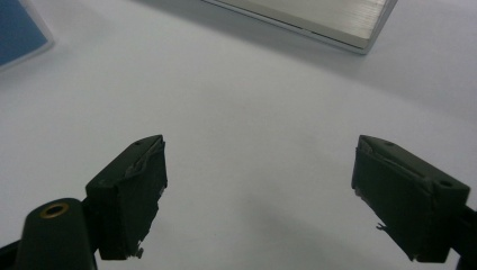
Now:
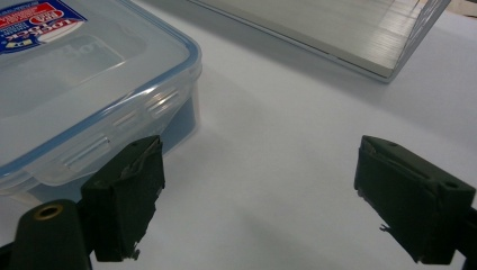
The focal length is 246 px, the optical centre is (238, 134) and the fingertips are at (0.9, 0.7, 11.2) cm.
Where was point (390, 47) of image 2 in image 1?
[366, 17]
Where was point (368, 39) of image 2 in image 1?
[342, 10]
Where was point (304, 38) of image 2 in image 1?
[276, 14]
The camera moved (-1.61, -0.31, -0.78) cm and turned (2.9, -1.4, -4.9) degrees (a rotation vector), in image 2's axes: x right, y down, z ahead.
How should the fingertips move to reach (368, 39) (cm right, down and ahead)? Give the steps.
Same point in image 1: (342, 10)
Lens distortion: small
Corrected for the turn = (342, 10) rotated by (-2.9, 1.4, 4.9) degrees = (356, 33)
Parallax in x = 356 - 368 = -12 px
Pixels from centre = 356 - 238 = 118 px
Depth = (focal length * move right - pixels from centre * move ahead) / parallax = (246 * (-1.61) - 118 * (-0.78)) / (-12) = (-396.06 - (-92.04)) / (-12) = -304.02 / (-12) = 25.3 cm
Right of the camera: about 13.6 cm
Down from the camera: about -9.9 cm
Offset = (right, down, depth) - fingertips = (13.6, -9.9, 25.3) - (0.9, 0.7, 11.2) = (12.7, -10.6, 14.1) cm
Between the fingers? no
